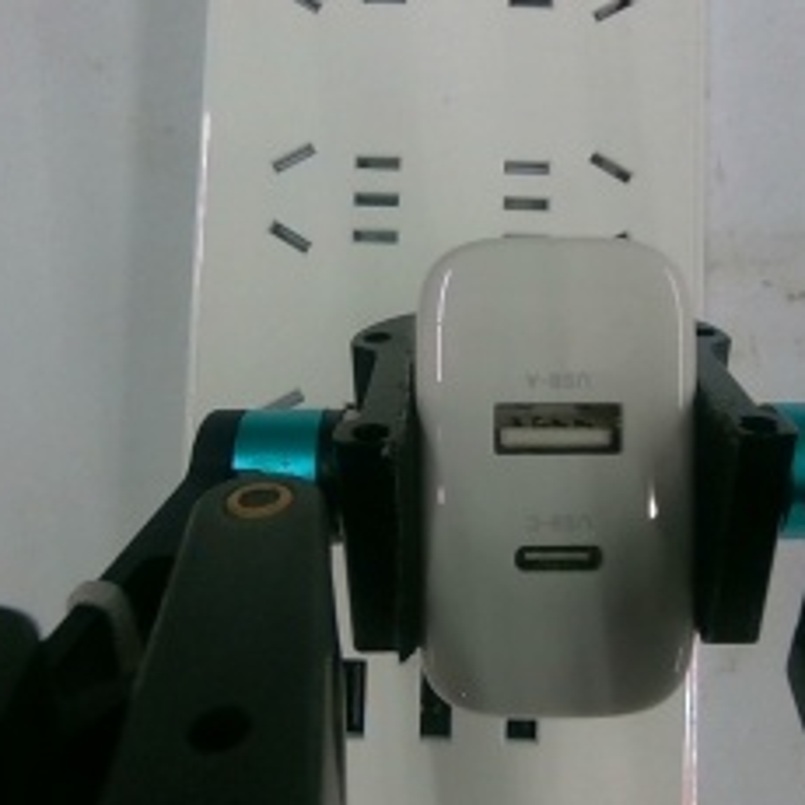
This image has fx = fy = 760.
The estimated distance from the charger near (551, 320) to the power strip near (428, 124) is 5.5 cm.
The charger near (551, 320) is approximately 3.3 cm in width.
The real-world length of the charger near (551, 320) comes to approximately 5.8 cm.
